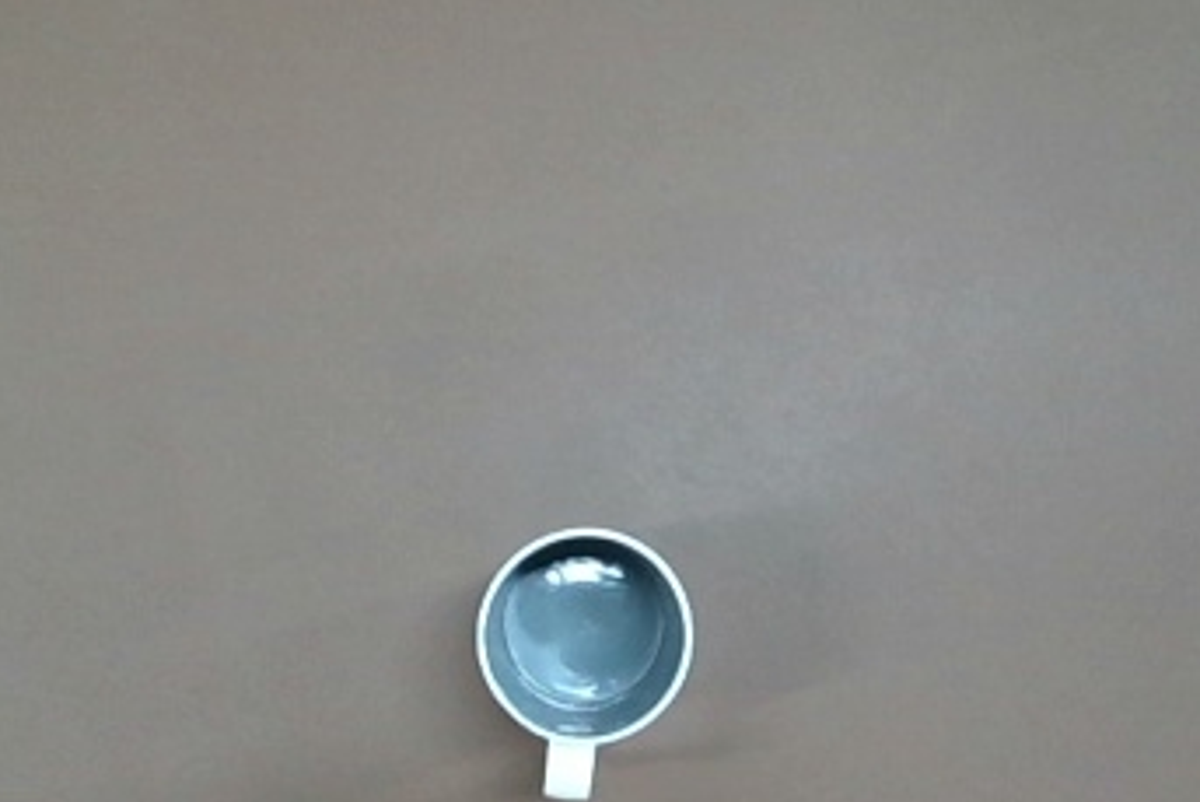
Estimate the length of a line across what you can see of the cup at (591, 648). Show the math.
Physical span ~ 8.6 cm
Opposite edges: (536, 541), (634, 731)
Span in the image = sqrt((634 - 536)**2 + (731 - 541)**2) = 214 px
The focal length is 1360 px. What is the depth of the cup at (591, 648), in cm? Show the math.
Depth = focal length * physical span / span in the image = 1360 * 8.6 / 214 = 54.7 cm
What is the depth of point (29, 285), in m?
0.61
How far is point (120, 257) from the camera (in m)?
0.61
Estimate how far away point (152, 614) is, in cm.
61.3
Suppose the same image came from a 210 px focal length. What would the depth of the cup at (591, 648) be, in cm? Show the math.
Depth = focal length * physical span / span in the image = 210 * 8.6 / 214 = 8.4 cm
